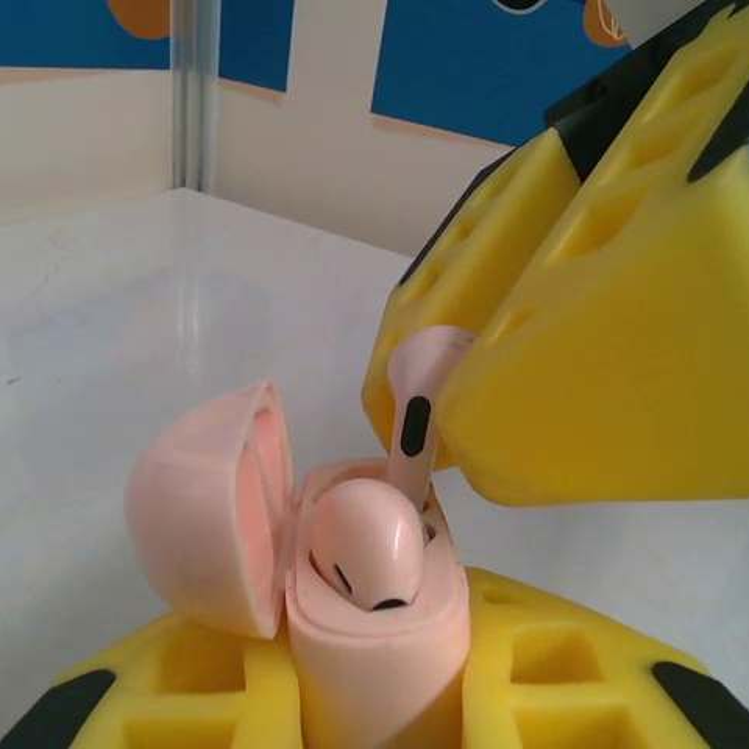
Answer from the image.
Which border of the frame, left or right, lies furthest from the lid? Right
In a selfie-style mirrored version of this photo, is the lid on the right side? Yes
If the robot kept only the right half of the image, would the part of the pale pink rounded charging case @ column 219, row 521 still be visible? No
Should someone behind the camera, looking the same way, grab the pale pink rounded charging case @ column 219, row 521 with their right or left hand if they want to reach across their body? Right
